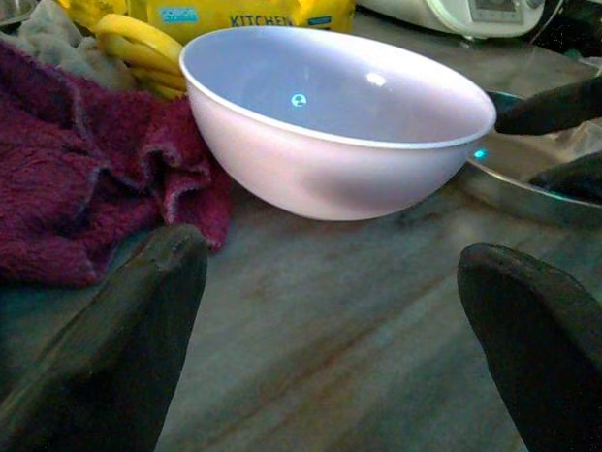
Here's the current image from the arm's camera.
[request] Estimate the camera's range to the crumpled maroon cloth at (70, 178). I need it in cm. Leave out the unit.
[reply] 14.0
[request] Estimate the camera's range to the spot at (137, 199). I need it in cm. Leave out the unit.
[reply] 16.4
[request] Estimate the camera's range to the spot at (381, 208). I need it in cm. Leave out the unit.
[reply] 16.0
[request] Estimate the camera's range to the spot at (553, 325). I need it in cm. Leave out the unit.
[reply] 6.5
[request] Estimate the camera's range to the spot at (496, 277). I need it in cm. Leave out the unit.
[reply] 8.2
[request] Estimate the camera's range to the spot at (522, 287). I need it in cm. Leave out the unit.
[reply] 7.4
